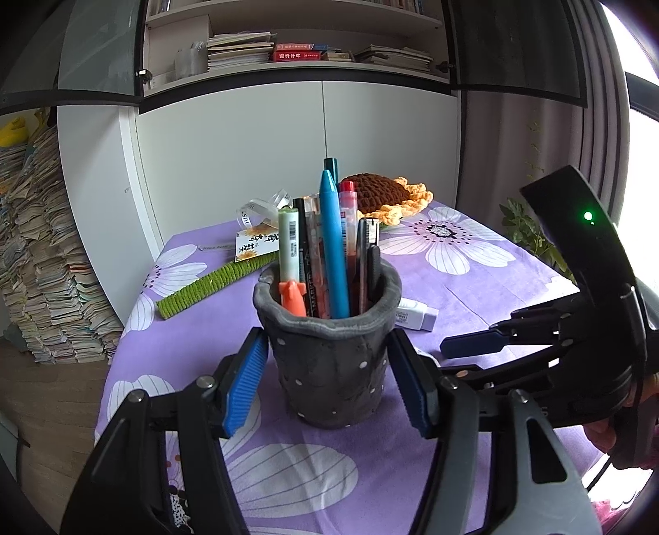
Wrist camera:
point (289, 362) depth from viewpoint	111 millimeters.
point (324, 338) depth from viewpoint	94 millimeters.
point (543, 294) depth from viewpoint	237 millimeters.
